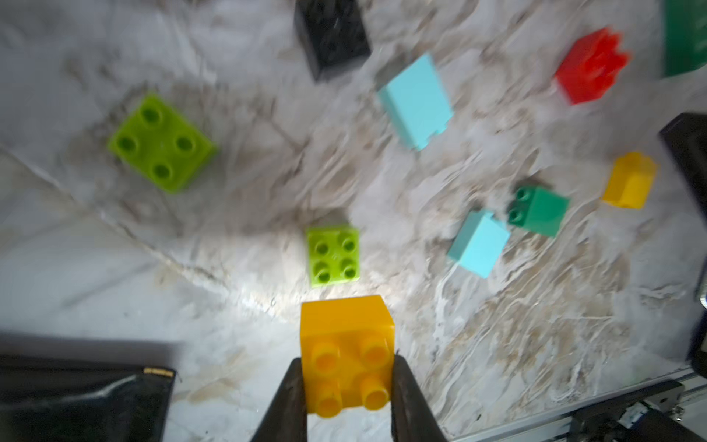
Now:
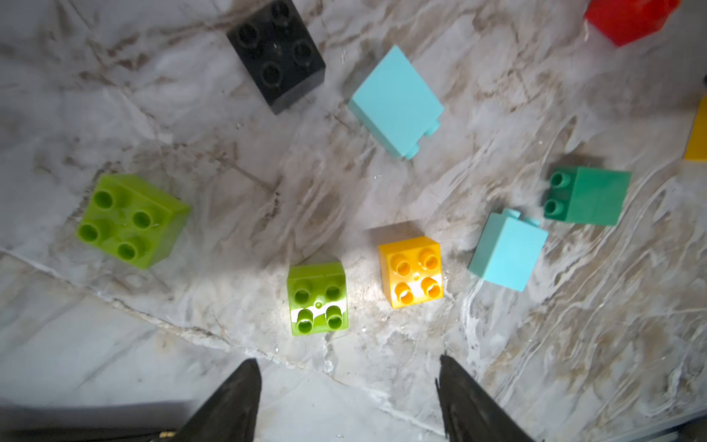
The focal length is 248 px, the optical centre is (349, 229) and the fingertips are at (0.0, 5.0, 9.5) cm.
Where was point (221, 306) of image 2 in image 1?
[228, 250]
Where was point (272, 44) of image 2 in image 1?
[336, 21]
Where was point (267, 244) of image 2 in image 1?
[285, 198]
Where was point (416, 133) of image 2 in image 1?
[428, 130]
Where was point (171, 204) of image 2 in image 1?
[208, 139]
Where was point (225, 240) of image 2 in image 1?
[246, 187]
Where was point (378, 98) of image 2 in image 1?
[406, 92]
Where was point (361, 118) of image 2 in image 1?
[387, 106]
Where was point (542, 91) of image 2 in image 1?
[519, 123]
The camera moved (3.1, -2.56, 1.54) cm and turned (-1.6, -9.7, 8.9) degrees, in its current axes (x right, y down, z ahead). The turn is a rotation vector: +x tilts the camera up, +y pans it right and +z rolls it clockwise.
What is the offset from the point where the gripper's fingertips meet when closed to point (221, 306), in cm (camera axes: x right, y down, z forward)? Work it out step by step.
Same point in image 1: (228, 250)
Lens distortion: small
With the camera's turn undone = (228, 250) rotated by (1.6, 9.7, -8.9) degrees = (280, 256)
Parallax in x = 280 - 221 = 59 px
Pixels from centre = 280 - 349 = -69 px
Depth = (focal length * move right - pixels from centre * move ahead) / parallax = (248 * 3.1 - (-69) * 1.54) / 59 = (768.8 - (-106.26)) / 59 = 875.06 / 59 = 14.8 cm
Right of the camera: about -7.6 cm
Down from the camera: about 4.3 cm
From the fingertips = (right, down, depth) - fingertips = (-7.6, 4.3, 14.8) - (0.0, 5.0, 9.5) = (-7.6, -0.7, 5.3) cm
Is that point where the fingertips would close? no
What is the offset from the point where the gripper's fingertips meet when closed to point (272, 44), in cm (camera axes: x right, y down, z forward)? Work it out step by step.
Same point in image 1: (336, 21)
Lens distortion: small
With the camera's turn undone = (336, 21) rotated by (1.6, 9.7, -8.9) degrees = (345, 12)
Parallax in x = 345 - 272 = 73 px
Pixels from centre = 345 - 349 = -4 px
Depth = (focal length * move right - pixels from centre * move ahead) / parallax = (248 * 3.1 - (-4) * 1.54) / 73 = (768.8 - (-6.16)) / 73 = 774.96 / 73 = 10.6 cm
Right of the camera: about -3.3 cm
Down from the camera: about -7.4 cm
From the fingertips = (right, down, depth) - fingertips = (-3.3, -7.4, 10.6) - (0.0, 5.0, 9.5) = (-3.3, -12.4, 1.1) cm
Is that point where the fingertips would close? no
